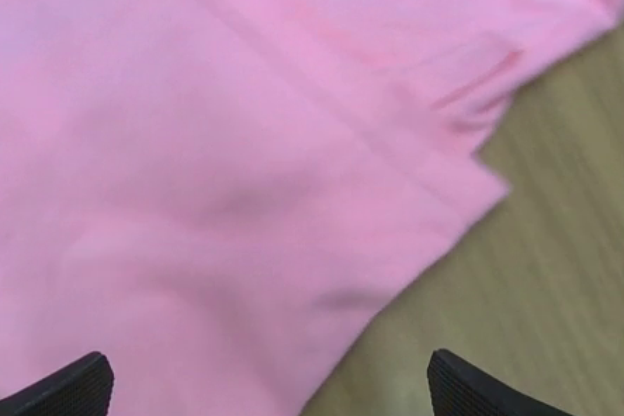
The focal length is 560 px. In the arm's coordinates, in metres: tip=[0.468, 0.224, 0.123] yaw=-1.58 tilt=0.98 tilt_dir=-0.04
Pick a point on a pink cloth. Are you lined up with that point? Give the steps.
Pink cloth: at (179, 162)
Where the gripper would land if lowered vertically: (266, 359)
Gap right in the picture ~ -0.038 m
Gap up in the picture ~ 0.088 m
Picture right, in the arm's axes = (cos(yaw), sin(yaw)) = (cos(-1.58), sin(-1.58)) = (-0.009, -1.000)
Picture up, in the arm's axes = (-sin(yaw), cos(yaw)) = (1.000, -0.009)
Move = gap right * picture right + gap up * picture up = -0.038 * (-0.009, -1.000) + 0.088 * (1.000, -0.009) = (0.088, 0.037) m
Target = tip + move = (0.468, 0.224) + (0.088, 0.037) = (0.556, 0.261) m
Distance to move = sqrt(0.088**2 + 0.037**2) = 0.095 m
Lined up (within 0.02 m)? 0.095 >= 0.02, so no
